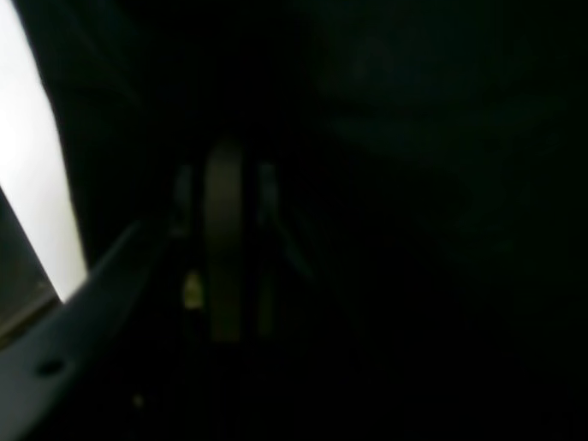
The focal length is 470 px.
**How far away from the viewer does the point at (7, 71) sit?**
0.214m

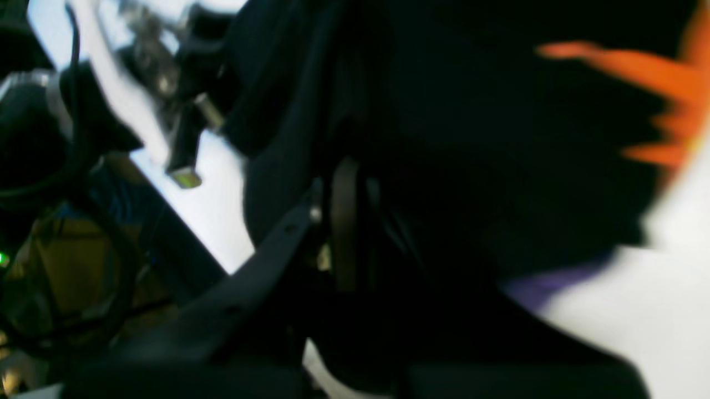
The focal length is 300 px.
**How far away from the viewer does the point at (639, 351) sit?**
0.147m

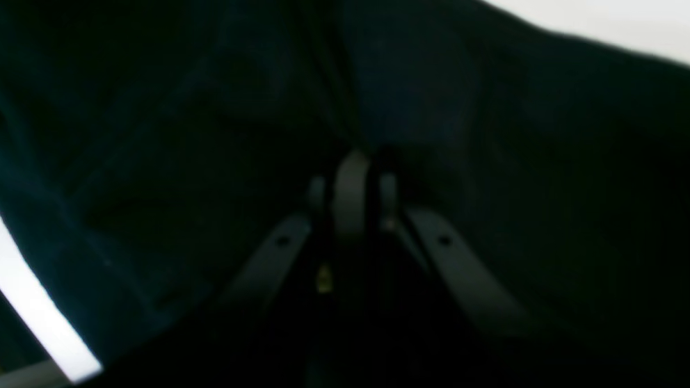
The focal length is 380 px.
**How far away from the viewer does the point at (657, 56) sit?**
0.104m

